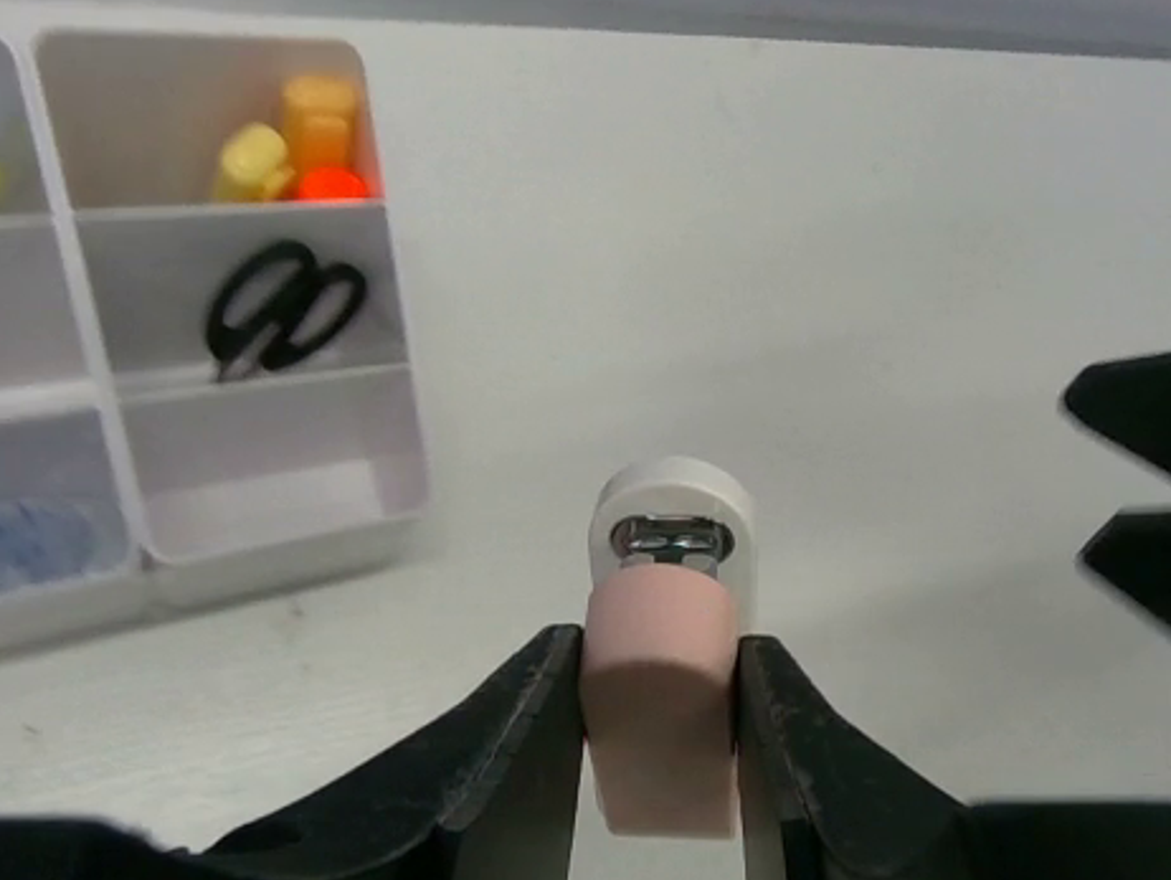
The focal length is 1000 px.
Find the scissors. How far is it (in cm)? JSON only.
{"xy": [262, 343], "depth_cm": 35.8}
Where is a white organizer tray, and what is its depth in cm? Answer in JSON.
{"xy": [54, 368], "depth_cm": 35.6}
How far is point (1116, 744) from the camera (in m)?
0.540
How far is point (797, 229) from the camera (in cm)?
55.3
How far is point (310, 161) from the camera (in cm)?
33.2
